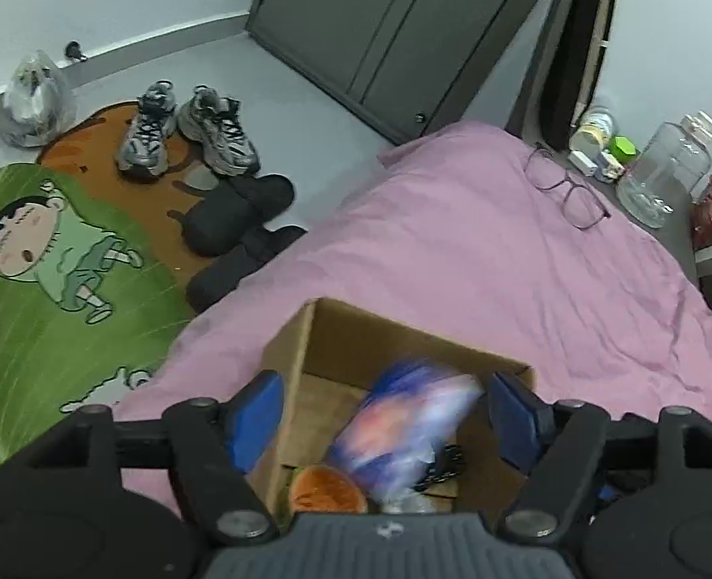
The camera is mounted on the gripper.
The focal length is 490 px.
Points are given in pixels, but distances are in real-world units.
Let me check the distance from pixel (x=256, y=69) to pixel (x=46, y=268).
approx. 0.911m

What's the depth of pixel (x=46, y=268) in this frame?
approx. 0.780m

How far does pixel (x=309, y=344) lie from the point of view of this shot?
approx. 0.322m

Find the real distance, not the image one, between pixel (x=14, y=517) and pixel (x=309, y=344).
approx. 0.268m

